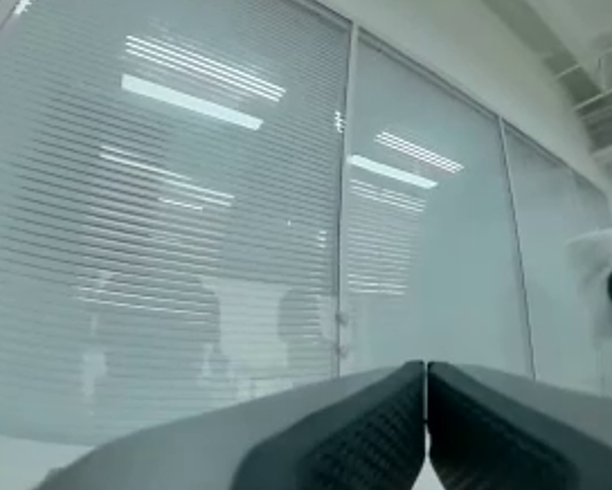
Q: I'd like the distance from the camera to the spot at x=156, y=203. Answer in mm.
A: 839
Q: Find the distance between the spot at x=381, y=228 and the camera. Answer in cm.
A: 111.5
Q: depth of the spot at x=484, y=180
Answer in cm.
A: 144.2
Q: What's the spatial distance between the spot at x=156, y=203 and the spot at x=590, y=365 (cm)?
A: 239.5
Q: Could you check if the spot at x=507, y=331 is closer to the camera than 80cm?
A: No
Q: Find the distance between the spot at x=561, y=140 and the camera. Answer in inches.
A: 80.9
